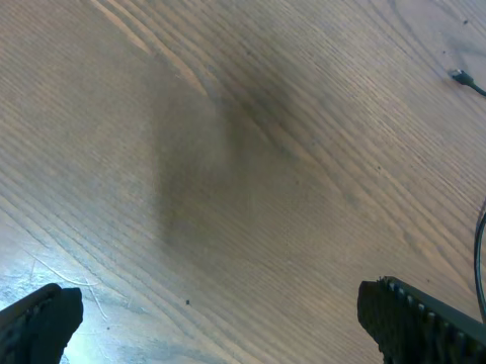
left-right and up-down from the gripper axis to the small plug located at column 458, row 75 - 27.7 cm right / 1.8 cm up
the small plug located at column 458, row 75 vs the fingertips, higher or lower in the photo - higher
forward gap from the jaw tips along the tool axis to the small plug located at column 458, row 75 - 32.4 cm
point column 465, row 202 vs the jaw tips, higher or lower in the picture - higher
